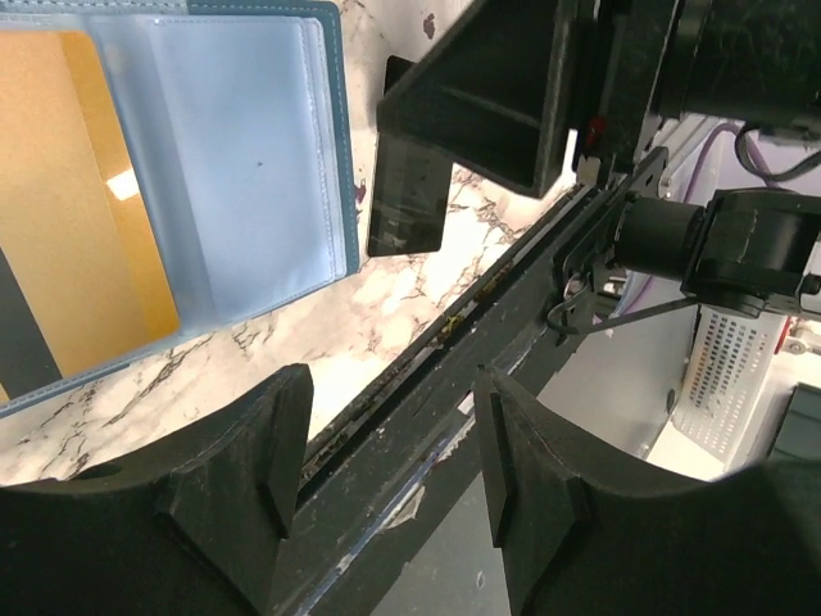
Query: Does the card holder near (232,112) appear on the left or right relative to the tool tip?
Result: Left
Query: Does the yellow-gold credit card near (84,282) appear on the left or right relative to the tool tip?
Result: Left
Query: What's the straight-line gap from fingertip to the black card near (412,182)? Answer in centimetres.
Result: 12.1 centimetres
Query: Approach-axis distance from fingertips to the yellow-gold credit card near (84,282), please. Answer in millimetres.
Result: 14 millimetres
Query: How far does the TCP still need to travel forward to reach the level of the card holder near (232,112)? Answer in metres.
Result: 0.066 metres
